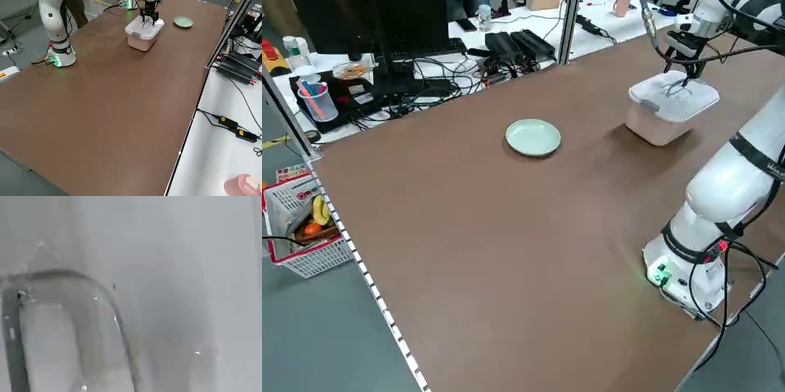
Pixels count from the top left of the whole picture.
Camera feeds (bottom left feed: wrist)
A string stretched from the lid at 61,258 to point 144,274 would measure 0.042 metres.
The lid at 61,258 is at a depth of 0.180 metres.
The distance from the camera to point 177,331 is 0.186 metres.
